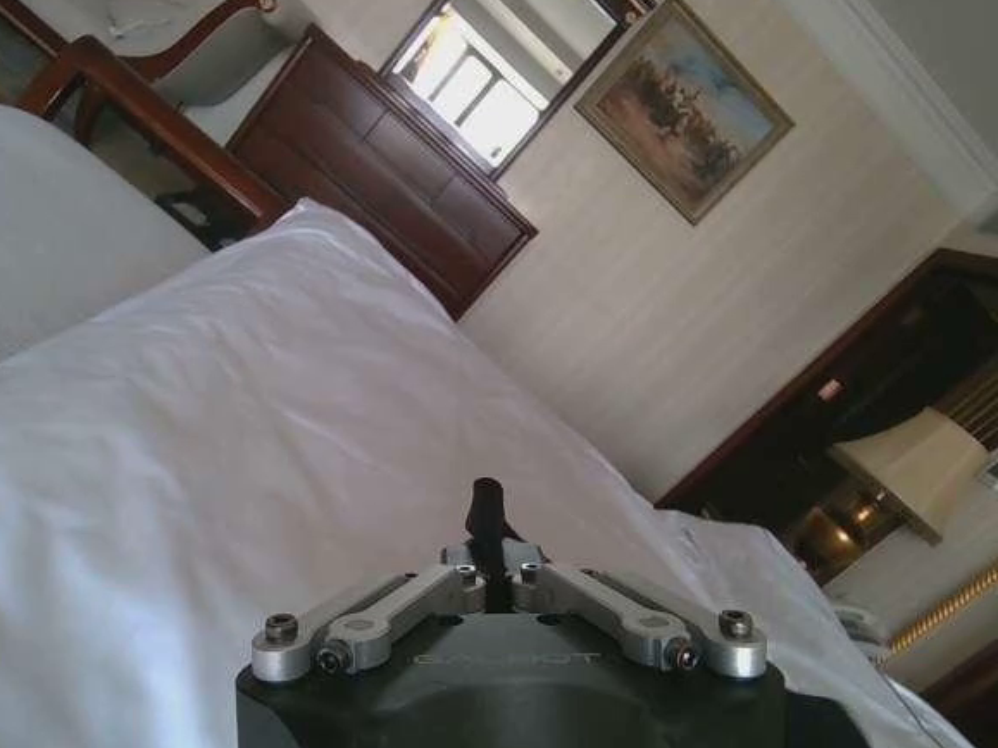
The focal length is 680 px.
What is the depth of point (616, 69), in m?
2.934
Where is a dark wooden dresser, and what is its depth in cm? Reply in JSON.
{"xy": [330, 137], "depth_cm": 260.2}
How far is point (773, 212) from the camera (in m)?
3.154
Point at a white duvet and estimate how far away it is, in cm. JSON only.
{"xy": [268, 433], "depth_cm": 52.3}
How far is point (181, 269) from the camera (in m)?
1.094
